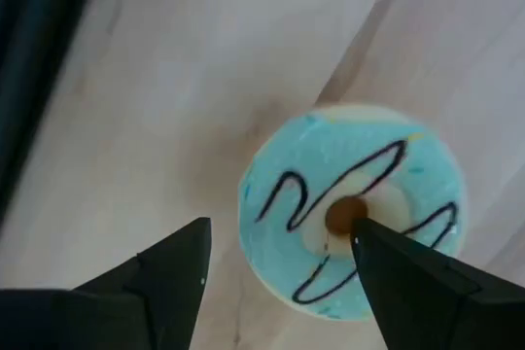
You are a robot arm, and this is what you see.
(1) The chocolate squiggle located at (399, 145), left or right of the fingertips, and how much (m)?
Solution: right by 0.035 m
